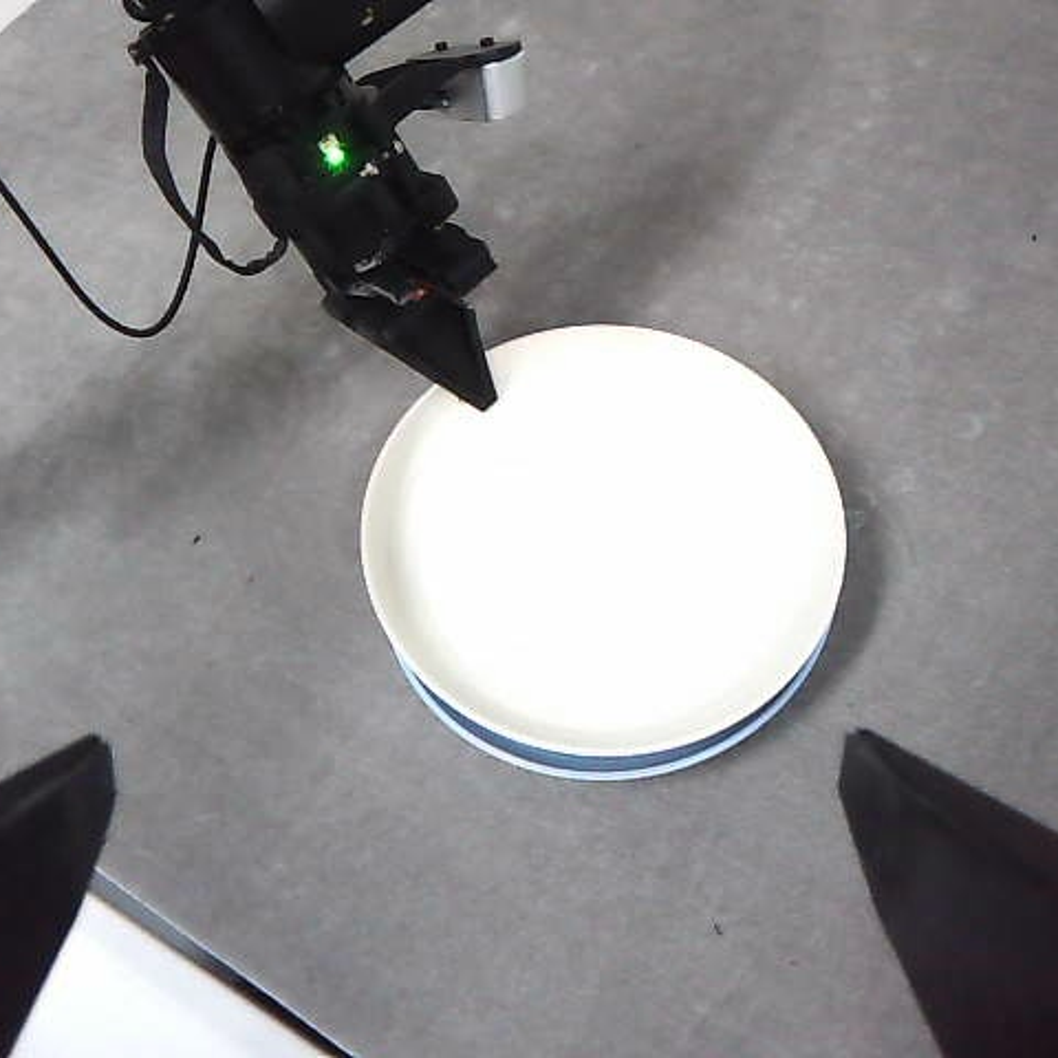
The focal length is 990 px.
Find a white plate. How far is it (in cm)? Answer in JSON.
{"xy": [602, 556], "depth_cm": 44.2}
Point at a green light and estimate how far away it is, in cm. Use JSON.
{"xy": [333, 153], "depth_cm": 39.6}
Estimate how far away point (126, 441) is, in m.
0.562
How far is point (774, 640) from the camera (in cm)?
40.5
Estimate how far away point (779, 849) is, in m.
0.387
